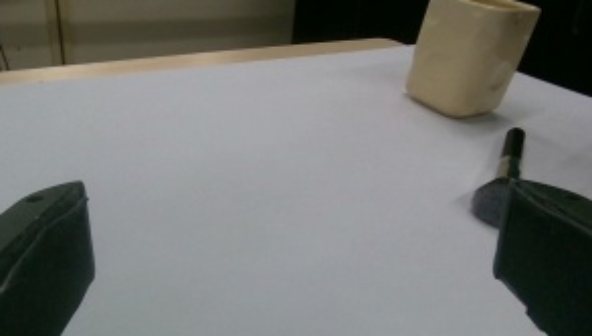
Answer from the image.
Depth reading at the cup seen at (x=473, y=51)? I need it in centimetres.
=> 42.4
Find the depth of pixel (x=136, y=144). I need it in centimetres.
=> 31.6
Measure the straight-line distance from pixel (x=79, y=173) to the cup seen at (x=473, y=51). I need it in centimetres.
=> 35.7
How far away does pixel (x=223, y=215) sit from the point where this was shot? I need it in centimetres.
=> 26.4
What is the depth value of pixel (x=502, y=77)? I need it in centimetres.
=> 45.3
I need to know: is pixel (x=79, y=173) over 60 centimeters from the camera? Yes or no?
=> no
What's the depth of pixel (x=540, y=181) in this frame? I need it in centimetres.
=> 37.8
